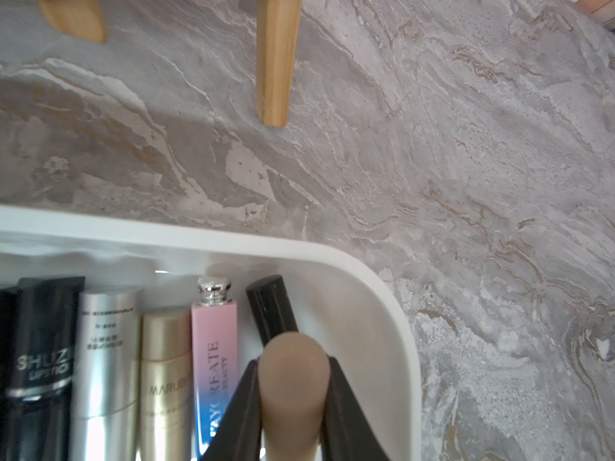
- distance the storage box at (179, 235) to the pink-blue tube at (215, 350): 6.2cm
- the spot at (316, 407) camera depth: 7.3cm
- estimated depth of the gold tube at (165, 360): 10.5cm
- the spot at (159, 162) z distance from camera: 12.9cm
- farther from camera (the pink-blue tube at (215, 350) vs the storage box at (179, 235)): the pink-blue tube
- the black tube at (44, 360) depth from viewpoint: 9.0cm
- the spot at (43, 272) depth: 10.3cm
